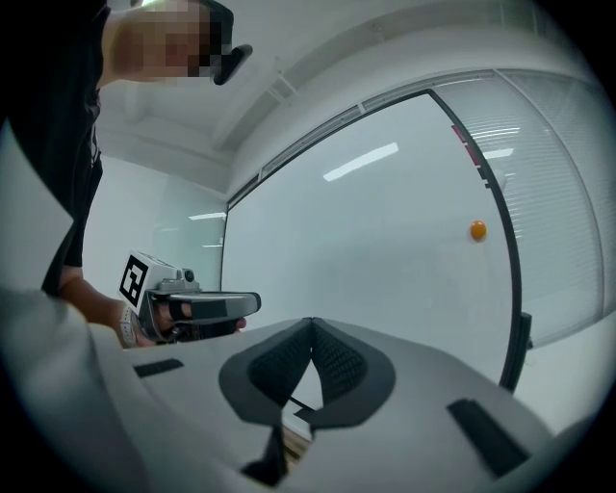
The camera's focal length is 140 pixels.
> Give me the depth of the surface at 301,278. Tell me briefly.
The camera is 0.415 m from the surface at 301,278.
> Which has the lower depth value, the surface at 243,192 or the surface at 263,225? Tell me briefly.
That's the surface at 263,225.
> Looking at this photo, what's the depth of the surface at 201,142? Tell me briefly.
1.824 m.
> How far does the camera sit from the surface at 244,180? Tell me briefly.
It's about 1.634 m away.
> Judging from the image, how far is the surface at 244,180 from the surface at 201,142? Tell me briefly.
That's roughly 1.423 m.
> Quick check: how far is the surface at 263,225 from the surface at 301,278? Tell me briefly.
roughly 0.306 m
